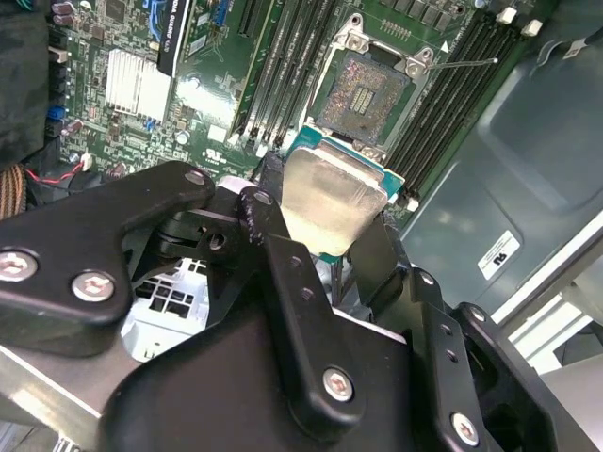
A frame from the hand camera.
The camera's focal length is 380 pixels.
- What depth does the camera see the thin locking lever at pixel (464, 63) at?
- 10.2 inches.
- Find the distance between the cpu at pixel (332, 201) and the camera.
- 5.8 inches.
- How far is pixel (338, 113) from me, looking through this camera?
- 11.2 inches.
